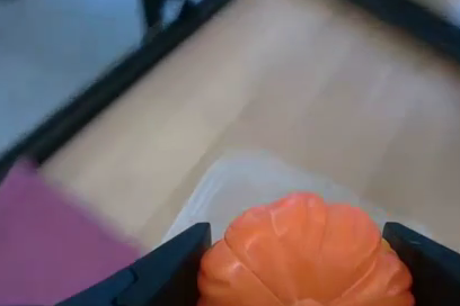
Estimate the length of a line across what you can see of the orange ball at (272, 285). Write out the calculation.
Physical size ≈ 4.9 cm
Opposite edges: (197, 285), (410, 285)
Apparent size = 410 - 197 = 213 px
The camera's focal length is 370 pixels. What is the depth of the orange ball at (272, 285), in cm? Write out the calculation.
Distance = focal length × physical size / apparent size = 370 × 4.9 / 213 = 8.5 cm
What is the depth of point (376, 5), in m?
0.46
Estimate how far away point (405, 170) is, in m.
0.36
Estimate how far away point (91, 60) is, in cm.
146.9
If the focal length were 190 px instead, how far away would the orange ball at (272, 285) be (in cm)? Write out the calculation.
Distance = focal length × physical size / apparent size = 190 × 4.9 / 213 = 4.4 cm
